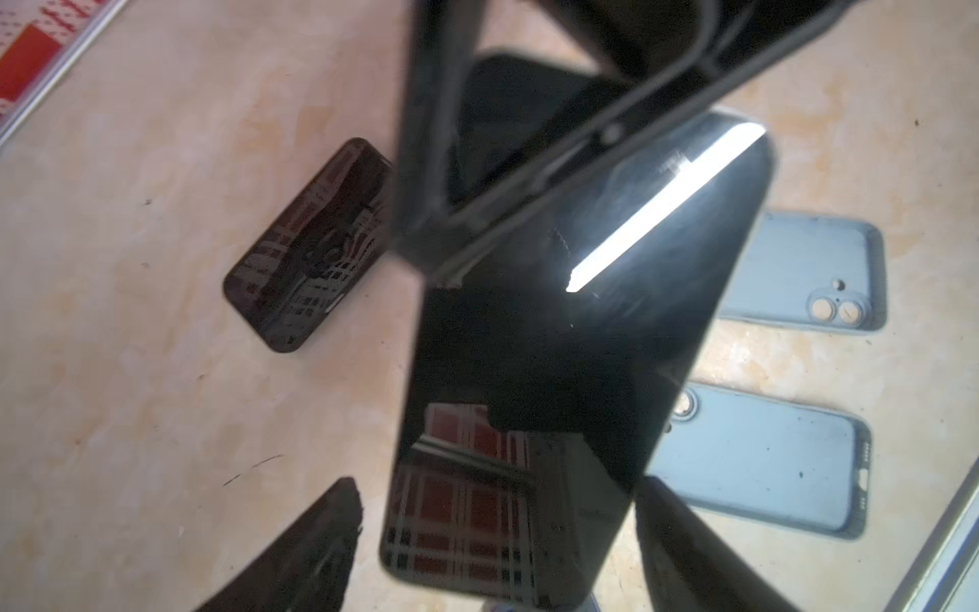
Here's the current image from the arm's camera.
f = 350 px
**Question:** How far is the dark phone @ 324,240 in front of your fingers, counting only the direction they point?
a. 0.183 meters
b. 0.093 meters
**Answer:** a. 0.183 meters

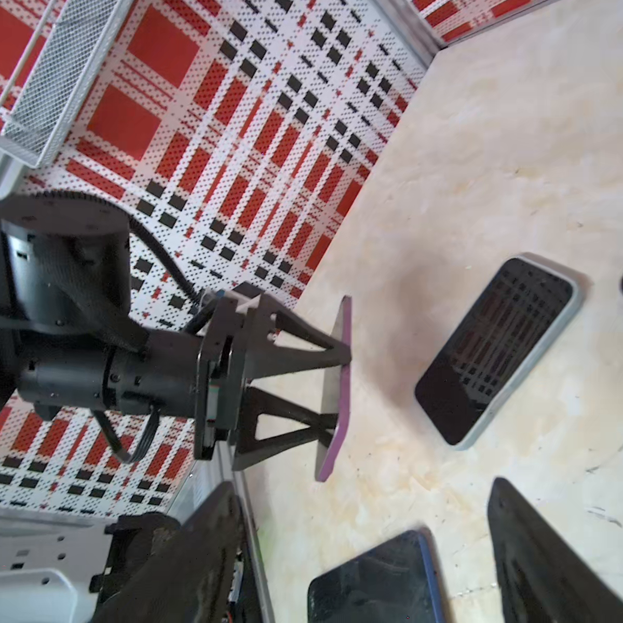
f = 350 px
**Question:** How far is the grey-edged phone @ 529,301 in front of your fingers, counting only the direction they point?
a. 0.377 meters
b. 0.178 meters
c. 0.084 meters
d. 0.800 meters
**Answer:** b. 0.178 meters

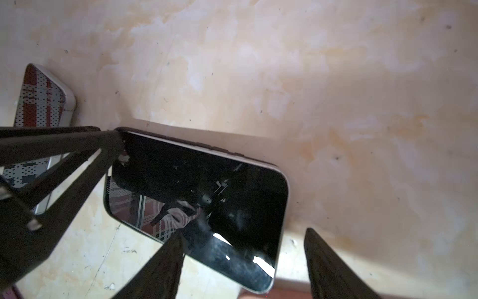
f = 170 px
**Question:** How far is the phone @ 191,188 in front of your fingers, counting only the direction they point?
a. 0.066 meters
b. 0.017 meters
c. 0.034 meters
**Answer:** c. 0.034 meters

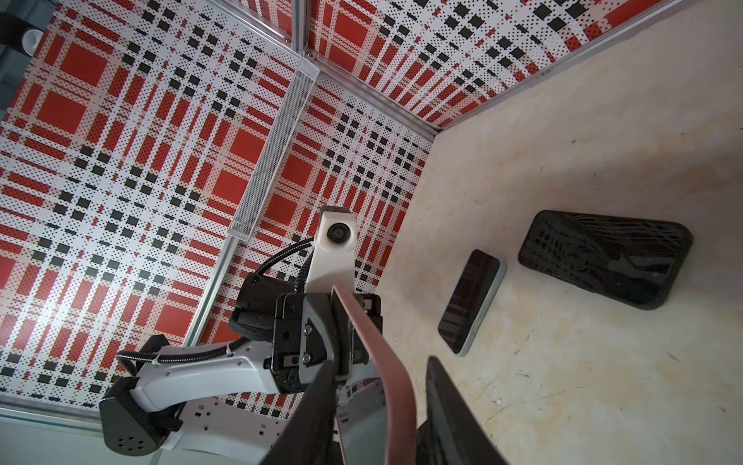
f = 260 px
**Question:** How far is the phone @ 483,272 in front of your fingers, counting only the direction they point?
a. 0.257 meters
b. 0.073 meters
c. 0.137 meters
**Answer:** a. 0.257 meters

